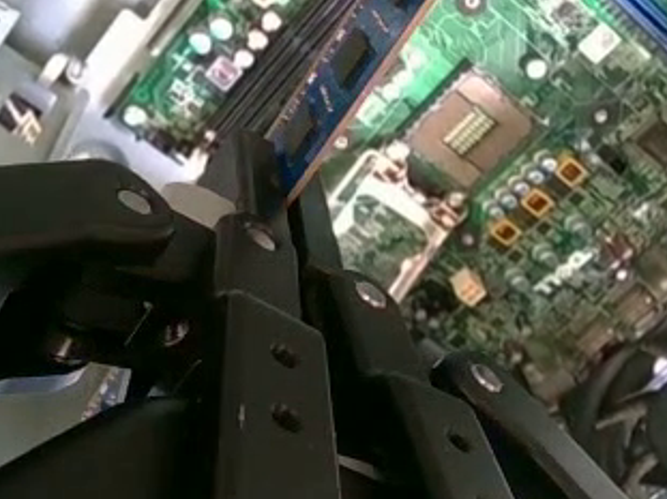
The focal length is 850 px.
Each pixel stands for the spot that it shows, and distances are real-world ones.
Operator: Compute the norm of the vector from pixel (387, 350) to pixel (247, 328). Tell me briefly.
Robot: The distance is about 1.1 in.
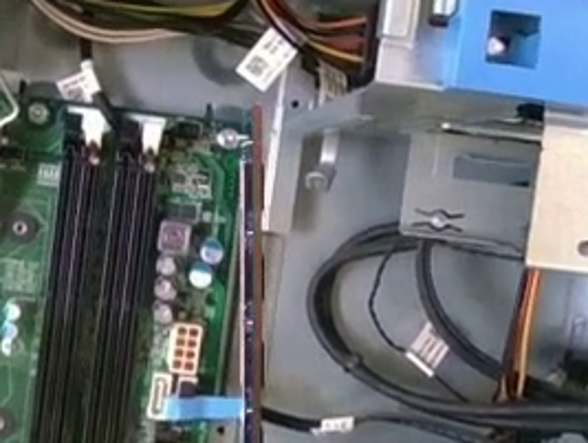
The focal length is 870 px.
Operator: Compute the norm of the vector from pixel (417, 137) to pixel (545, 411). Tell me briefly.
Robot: The distance is about 4.2 in.
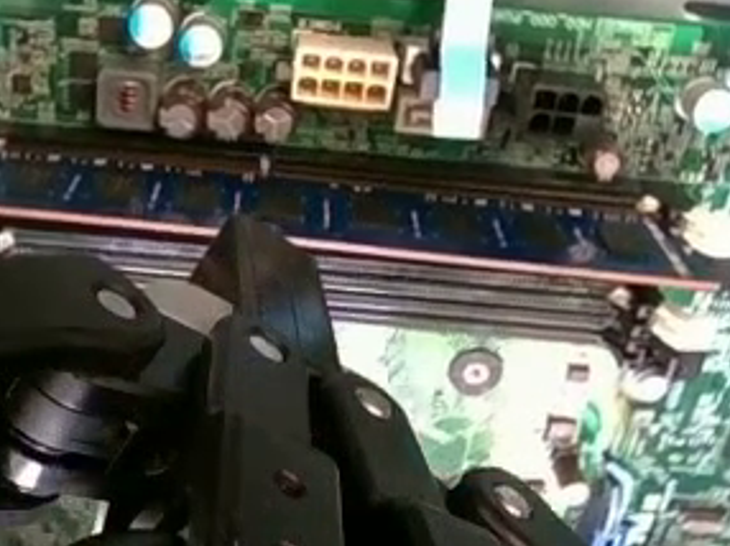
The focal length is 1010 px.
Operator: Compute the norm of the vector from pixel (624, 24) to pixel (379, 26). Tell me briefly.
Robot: The distance is about 1.8 in.
